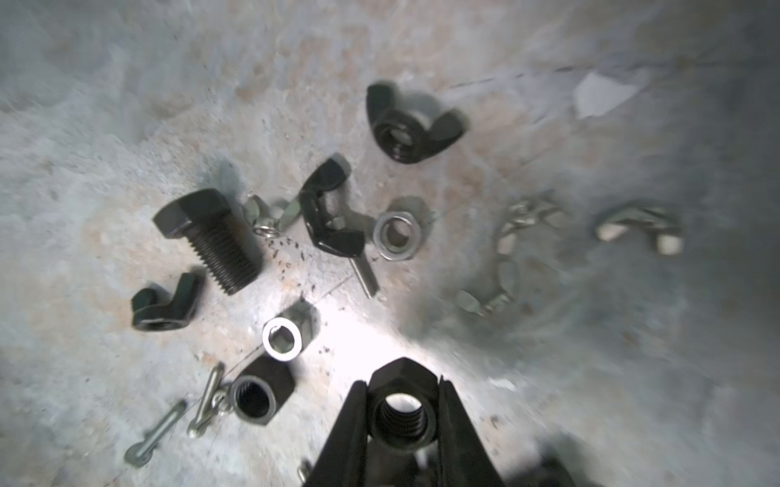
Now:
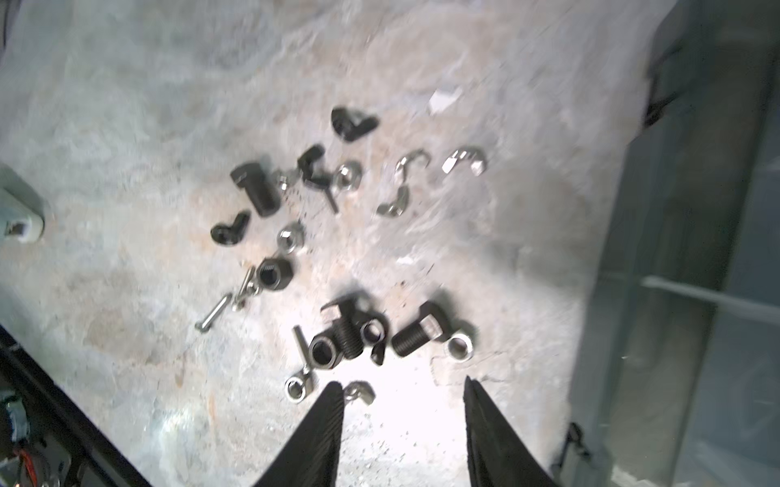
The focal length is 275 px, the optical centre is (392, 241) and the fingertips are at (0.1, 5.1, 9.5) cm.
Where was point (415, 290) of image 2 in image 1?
[516, 431]
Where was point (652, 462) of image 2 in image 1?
out of view
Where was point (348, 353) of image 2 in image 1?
out of view
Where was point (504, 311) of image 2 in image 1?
[670, 478]
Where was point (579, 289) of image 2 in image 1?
out of view
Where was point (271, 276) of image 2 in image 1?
[258, 406]
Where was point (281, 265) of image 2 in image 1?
[274, 384]
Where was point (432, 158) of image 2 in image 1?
[569, 210]
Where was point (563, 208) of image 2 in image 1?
out of view
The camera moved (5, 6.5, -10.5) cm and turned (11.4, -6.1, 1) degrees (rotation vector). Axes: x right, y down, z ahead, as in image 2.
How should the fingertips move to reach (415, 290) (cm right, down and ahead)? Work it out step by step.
In image 1: (516, 431)
Lens distortion: small
With the camera's turn undone = (516, 431) rotated by (-11.4, 6.1, -1) degrees = (587, 540)
Shift in y = 540 - 290 = 250 px
Pixels from centre = 540 - 241 = 299 px
Depth = (focal length × move down - pixels from centre × move ahead) / shift = (275 × 6.5 - 299 × (-10.5)) / 250 = (1787.5 - (-3139.5)) / 250 = 4927 / 250 = 19.7 cm
Right of the camera ≈ 1.6 cm
Down from the camera ≈ 3.3 cm
Offset = (right, down, depth) - fingertips = (1.6, 3.3, 19.7) - (0.1, 5.1, 9.5) = (1.5, -1.8, 10.2) cm
Is that point where the fingertips would close? no
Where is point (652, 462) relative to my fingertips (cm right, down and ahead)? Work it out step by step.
In image 1: out of view, so can't triangulate
Depth ≈ 13.9 cm
Right of the camera ≈ 13.2 cm
Down from the camera ≈ 10.5 cm
Offset = (right, down, depth) - fingertips = (13.2, 10.5, 13.9) - (0.1, 5.1, 9.5) = (13.1, 5.4, 4.4) cm
Is that point where the fingertips would close? no
